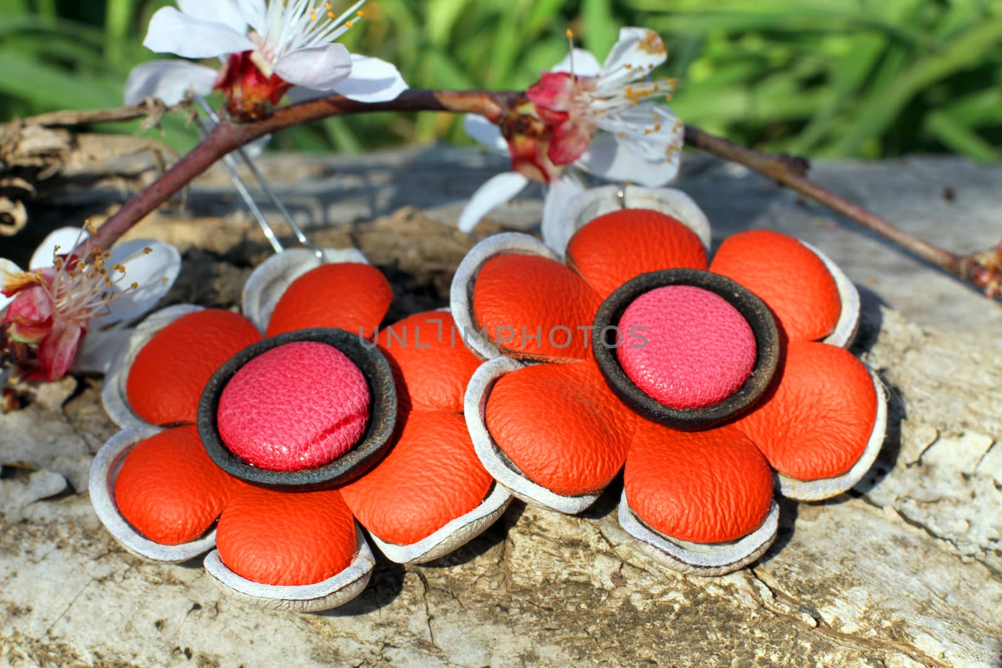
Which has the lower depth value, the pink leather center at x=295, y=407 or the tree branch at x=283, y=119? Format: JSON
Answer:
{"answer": "pink leather center"}
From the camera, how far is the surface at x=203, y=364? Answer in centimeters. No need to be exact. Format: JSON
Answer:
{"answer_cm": 17}
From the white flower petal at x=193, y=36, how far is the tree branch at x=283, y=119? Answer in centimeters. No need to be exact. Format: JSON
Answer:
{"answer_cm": 2}
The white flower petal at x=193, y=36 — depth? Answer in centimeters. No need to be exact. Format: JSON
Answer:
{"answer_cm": 16}
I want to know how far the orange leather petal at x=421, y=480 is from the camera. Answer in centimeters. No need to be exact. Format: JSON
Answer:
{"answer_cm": 16}
